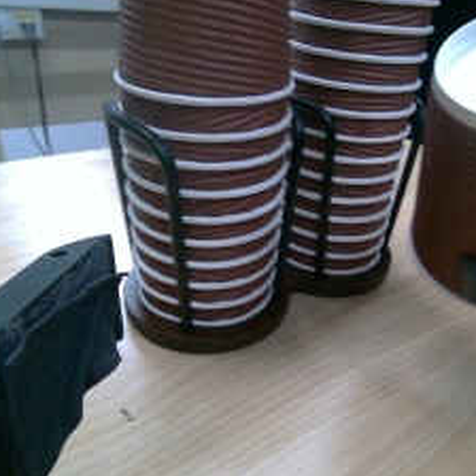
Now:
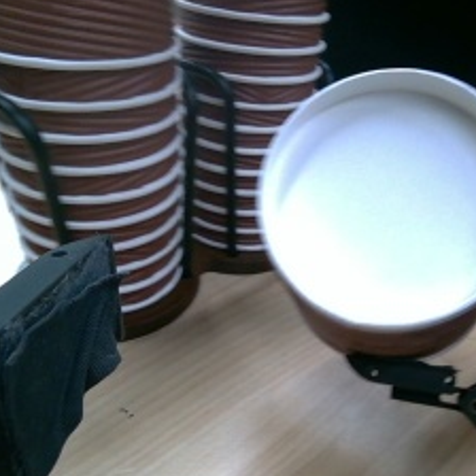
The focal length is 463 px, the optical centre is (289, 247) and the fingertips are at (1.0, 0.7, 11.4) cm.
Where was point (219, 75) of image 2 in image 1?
[323, 109]
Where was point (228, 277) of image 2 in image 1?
[315, 298]
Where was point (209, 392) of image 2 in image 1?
[300, 407]
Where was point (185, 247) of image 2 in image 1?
[278, 269]
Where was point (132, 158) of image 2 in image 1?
[246, 184]
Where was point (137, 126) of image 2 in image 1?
[253, 155]
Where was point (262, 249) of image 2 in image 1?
[347, 274]
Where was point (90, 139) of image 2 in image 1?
[214, 166]
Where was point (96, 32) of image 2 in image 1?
[229, 73]
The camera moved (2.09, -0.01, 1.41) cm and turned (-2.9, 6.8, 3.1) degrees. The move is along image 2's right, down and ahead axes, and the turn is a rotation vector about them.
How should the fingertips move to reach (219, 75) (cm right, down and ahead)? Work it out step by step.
Same point in image 1: (323, 109)
Lens distortion: small
Without the rotation = (323, 109) rotated by (2.9, -6.8, -3.1) degrees = (260, 83)
Parallax in x = 260 - 219 = 41 px
Pixels from centre = 260 - 289 = -29 px
Depth = (focal length · move right - pixels from centre · move ahead) / parallax = (463 · 2.09 - (-29) · 1.41) / 41 = (967.67 - (-40.89)) / 41 = 1008.56 / 41 = 24.6 cm
Right of the camera = (x - centre x) · depth / focal length = (219 - 289) · 24.6 / 463 = -3.7 cm
Down from the camera = (y - centre y) · depth / focal length = (75 - 247) · 24.6 / 463 = -9.1 cm
From the fingertips = (right, down, depth) - fingertips = (-3.7, -9.1, 24.6) - (1.0, 0.7, 11.4) = (-4.7, -9.8, 13.2) cm
Would closing now pinch that exact spot? no
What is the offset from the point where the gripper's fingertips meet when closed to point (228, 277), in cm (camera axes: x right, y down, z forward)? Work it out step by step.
Same point in image 1: (315, 298)
Lens distortion: small
Without the rotation = (315, 298) rotated by (2.9, -6.8, -3.1) degrees = (262, 274)
Parallax in x = 262 - 228 = 34 px
Pixels from centre = 262 - 289 = -27 px
Depth = (focal length · move right - pixels from centre · move ahead) / parallax = (463 · 2.09 - (-27) · 1.41) / 34 = (967.67 - (-38.07)) / 34 = 1005.74 / 34 = 29.6 cm
Right of the camera = (x - centre x) · depth / focal length = (228 - 289) · 29.6 / 463 = -3.9 cm
Down from the camera = (y - centre y) · depth / focal length = (277 - 247) · 29.6 / 463 = 1.9 cm
From the fingertips = (right, down, depth) - fingertips = (-3.9, 1.9, 29.6) - (1.0, 0.7, 11.4) = (-4.9, 1.2, 18.2) cm
Would closing now pinch that exact spot? no
